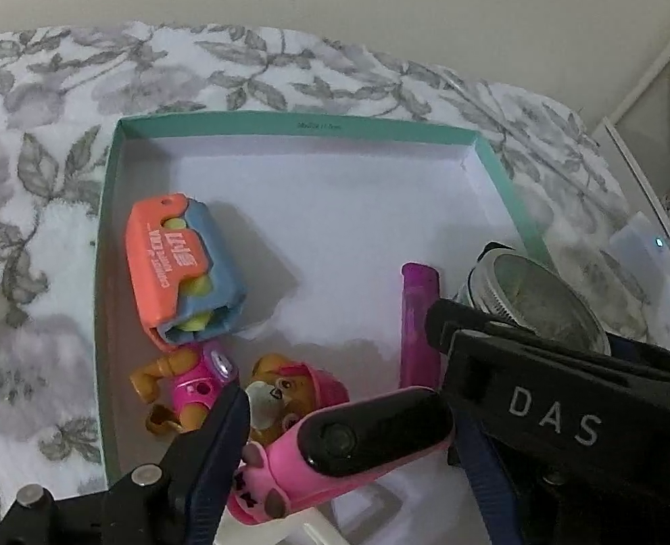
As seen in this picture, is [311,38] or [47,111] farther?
[311,38]

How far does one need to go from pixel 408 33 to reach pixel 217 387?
0.369 m

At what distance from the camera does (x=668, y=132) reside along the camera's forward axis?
48.5 cm

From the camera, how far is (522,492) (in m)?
0.068

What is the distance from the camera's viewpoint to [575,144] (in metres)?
0.381

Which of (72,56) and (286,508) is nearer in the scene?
(286,508)

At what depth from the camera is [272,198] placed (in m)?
0.220

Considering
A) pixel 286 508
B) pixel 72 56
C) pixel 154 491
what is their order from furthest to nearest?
pixel 72 56 → pixel 286 508 → pixel 154 491

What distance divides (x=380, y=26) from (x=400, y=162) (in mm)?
185

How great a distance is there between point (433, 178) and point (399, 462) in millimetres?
211

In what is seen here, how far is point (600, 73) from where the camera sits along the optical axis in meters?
0.398

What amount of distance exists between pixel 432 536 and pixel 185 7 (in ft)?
1.385

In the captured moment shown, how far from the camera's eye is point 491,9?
1.104 ft

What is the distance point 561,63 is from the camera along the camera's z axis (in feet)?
1.284

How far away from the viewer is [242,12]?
1.042 ft

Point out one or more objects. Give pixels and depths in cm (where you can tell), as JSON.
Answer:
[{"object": "purple stick", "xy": [418, 318]}, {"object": "green-rimmed box", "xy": [282, 122], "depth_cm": 22.2}]

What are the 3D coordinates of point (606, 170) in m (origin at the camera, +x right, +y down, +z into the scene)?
(0.301, -0.117, 0.381)

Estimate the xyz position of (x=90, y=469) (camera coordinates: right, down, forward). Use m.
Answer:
(-0.099, 0.078, 0.132)
